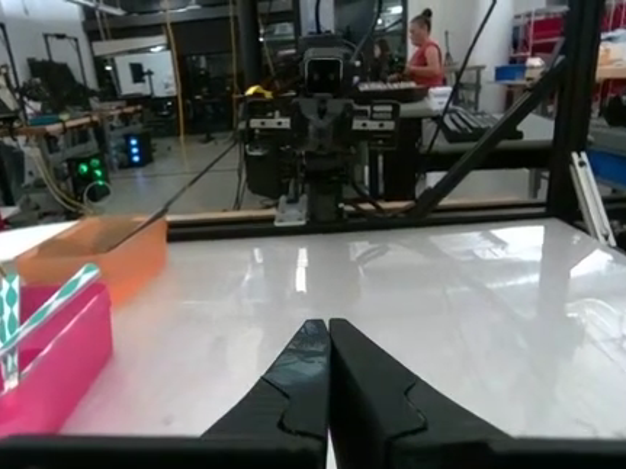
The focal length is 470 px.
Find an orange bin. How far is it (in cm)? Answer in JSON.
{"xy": [132, 262], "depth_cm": 58.7}
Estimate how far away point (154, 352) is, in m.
0.451
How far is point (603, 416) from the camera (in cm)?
31.8
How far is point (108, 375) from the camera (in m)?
0.423
